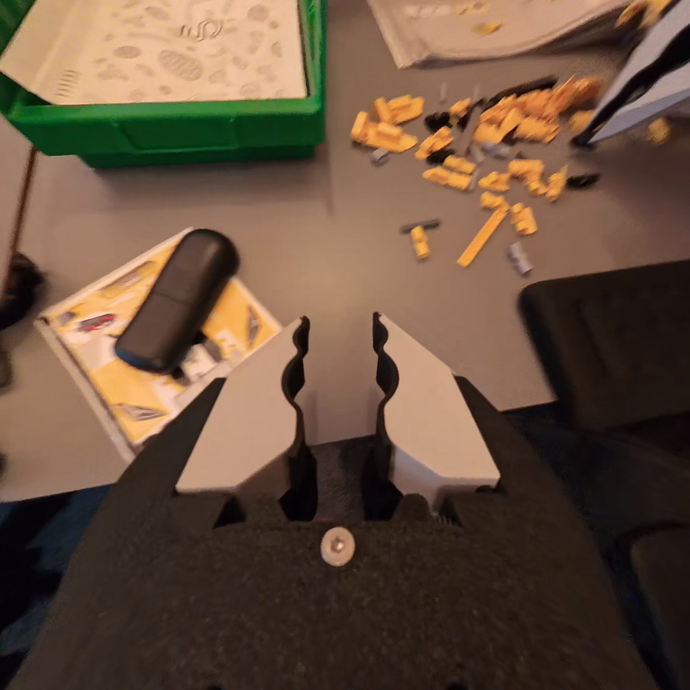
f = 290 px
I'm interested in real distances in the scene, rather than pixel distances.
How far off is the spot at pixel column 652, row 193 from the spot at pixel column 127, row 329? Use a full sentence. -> The distance separating the spot at pixel column 127, row 329 and the spot at pixel column 652, row 193 is roughly 0.429 m.
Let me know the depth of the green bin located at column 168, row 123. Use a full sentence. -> The green bin located at column 168, row 123 is at a depth of 0.196 m.
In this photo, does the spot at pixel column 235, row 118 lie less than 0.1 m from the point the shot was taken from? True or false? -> False.
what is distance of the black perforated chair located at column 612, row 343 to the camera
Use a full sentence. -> The z-distance from the camera to the black perforated chair located at column 612, row 343 is 0.183 m.
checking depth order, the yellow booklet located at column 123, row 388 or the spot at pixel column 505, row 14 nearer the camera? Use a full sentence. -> From the camera's viewpoint, the closer of the yellow booklet located at column 123, row 388 and the spot at pixel column 505, row 14 is the yellow booklet located at column 123, row 388.
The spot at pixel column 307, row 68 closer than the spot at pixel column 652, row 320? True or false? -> False.
